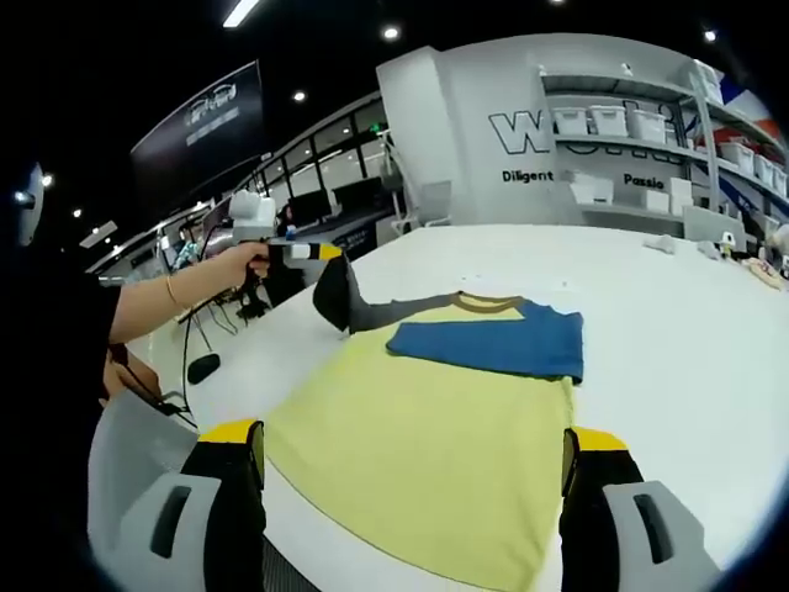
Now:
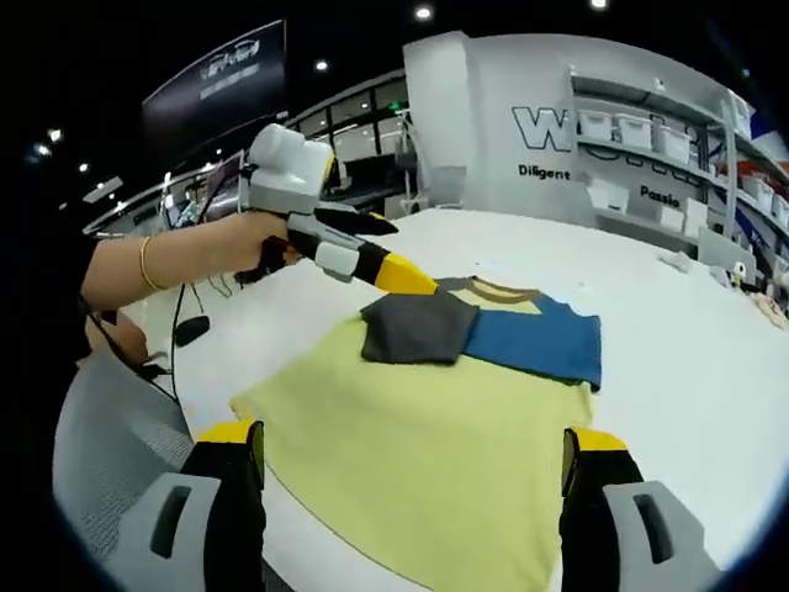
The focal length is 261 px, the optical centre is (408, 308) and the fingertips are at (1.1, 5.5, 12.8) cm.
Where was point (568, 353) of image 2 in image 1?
[550, 351]
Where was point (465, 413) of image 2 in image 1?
[454, 416]
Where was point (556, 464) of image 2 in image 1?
[543, 457]
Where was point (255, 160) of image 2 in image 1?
[233, 212]
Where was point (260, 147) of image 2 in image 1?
[236, 201]
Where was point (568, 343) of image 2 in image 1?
[550, 342]
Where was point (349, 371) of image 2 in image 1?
[349, 390]
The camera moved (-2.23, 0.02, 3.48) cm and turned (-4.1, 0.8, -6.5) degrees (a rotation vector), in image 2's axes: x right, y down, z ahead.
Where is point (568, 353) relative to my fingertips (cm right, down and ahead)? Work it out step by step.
Match in image 1: (550, 351)
Lens distortion: too large to triangulate
Depth ≈ 27.6 cm
Right of the camera ≈ 19.8 cm
Down from the camera ≈ 5.5 cm
Offset = (right, down, depth) − fingertips = (19.8, 5.5, 27.6) − (1.1, 5.5, 12.8) = (18.7, 0.0, 14.8) cm
If I closed now, would that point be between the fingertips? no
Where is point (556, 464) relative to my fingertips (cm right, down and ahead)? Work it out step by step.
Match in image 1: (543, 457)
Lens distortion: too large to triangulate
Depth ≈ 17.0 cm
Right of the camera ≈ 12.9 cm
Down from the camera ≈ 13.6 cm
Offset = (right, down, depth) − fingertips = (12.9, 13.6, 17.0) − (1.1, 5.5, 12.8) = (11.8, 8.1, 4.2) cm
If I closed now, would that point be between the fingertips? no
